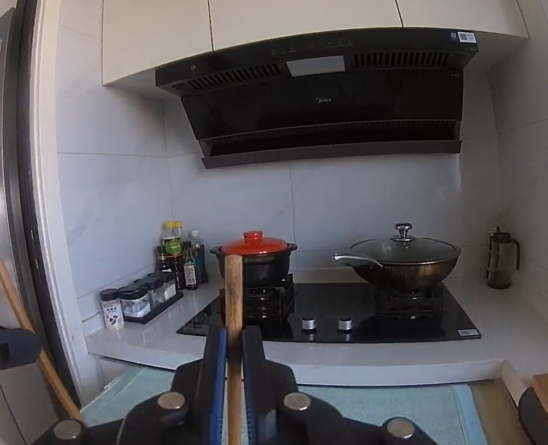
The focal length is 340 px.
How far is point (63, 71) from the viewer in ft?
2.31

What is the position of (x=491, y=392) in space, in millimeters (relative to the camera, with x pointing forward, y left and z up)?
(502, -448, -320)

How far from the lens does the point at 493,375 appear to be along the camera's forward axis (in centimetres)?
52.6

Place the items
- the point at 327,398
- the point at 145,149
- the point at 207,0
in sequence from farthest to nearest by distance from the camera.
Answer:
the point at 145,149 > the point at 207,0 > the point at 327,398

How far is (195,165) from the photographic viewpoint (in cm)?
123.7

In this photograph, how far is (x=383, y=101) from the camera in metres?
0.91

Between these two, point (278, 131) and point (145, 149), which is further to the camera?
point (145, 149)

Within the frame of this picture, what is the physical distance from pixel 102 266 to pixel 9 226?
0.30 m

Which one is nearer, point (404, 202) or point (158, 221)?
point (404, 202)

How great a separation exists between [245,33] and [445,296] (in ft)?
2.96

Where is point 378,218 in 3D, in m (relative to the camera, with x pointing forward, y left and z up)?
(1.116, -0.359, 0.018)

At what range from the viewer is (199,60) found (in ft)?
2.64

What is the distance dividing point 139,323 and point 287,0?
960mm

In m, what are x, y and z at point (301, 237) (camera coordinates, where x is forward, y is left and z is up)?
(1.186, -0.097, -0.053)

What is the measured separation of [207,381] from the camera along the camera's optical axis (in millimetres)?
83

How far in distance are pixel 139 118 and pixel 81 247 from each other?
1.730 ft

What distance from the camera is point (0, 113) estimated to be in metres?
0.68

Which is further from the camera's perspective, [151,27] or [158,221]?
[158,221]

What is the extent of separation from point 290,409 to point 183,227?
1.25 m

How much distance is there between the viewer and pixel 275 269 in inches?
35.57

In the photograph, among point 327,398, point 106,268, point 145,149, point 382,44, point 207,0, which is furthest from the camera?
point 145,149

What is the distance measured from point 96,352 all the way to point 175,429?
0.87 metres

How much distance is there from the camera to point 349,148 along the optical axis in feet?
3.35
